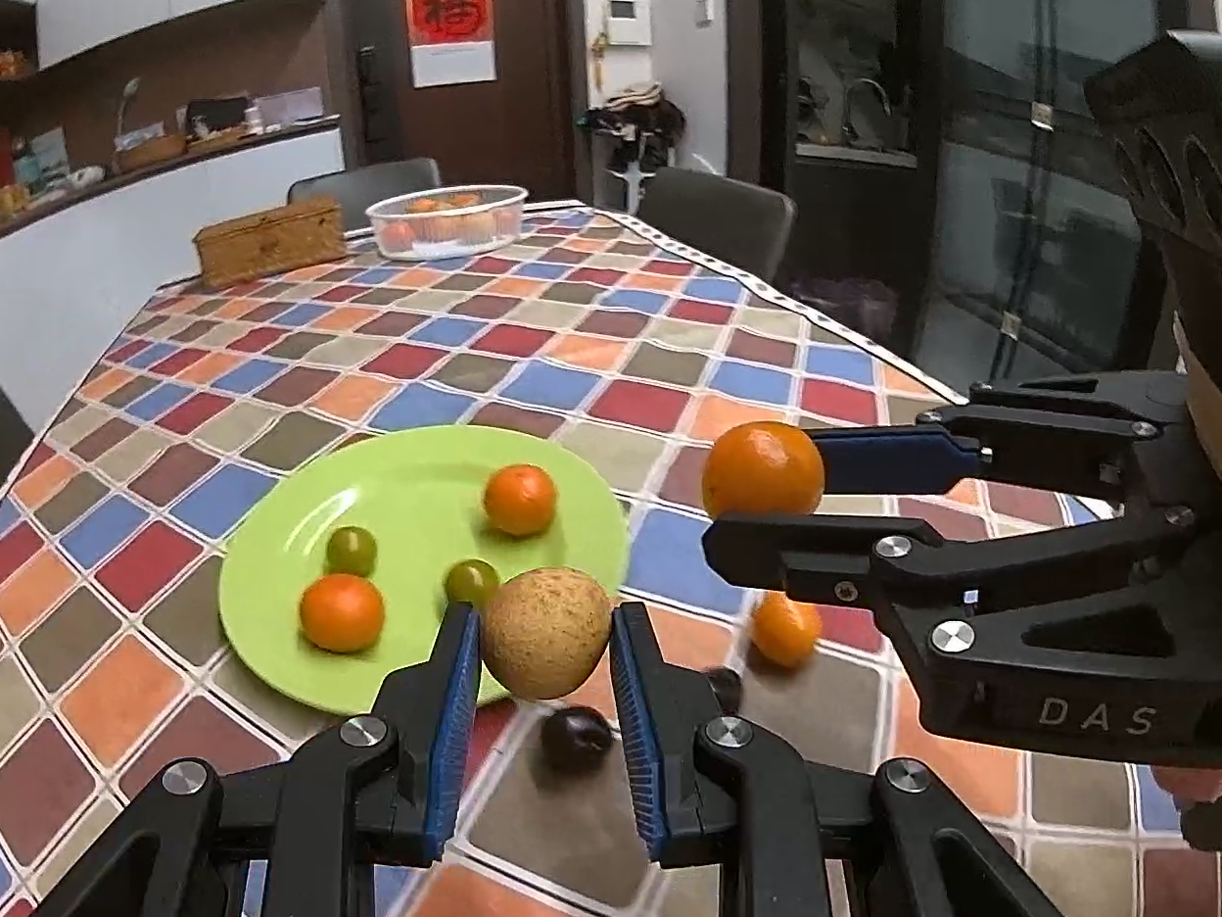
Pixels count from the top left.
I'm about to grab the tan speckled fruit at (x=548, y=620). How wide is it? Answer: 2.5 centimetres
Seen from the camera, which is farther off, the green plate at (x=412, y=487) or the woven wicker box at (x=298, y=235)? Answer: The woven wicker box
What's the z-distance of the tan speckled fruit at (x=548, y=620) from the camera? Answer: 11.3 centimetres
